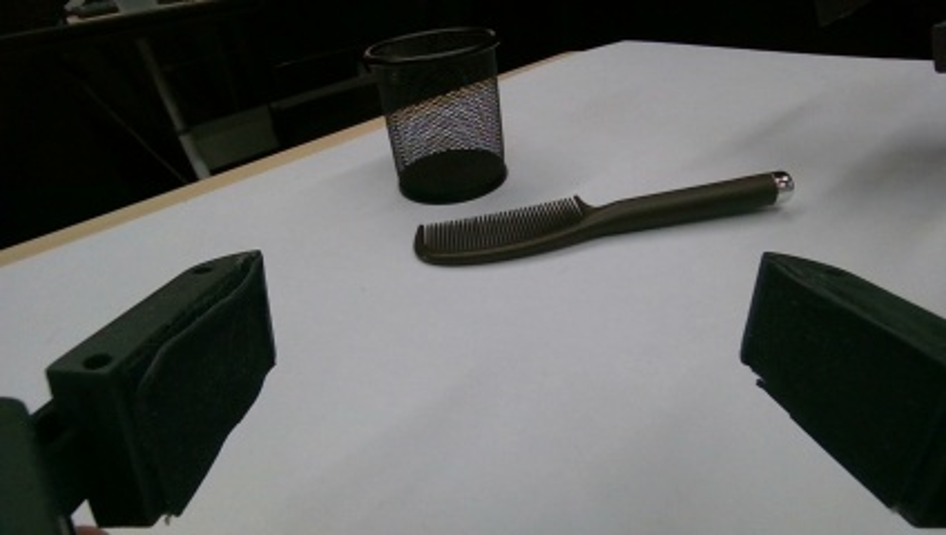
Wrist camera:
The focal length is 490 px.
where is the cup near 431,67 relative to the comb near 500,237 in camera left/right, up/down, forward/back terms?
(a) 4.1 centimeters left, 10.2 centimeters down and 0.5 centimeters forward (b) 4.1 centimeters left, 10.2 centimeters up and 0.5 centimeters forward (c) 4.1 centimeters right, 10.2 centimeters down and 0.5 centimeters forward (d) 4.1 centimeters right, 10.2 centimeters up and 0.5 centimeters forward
b
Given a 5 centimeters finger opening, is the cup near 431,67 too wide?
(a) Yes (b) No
a
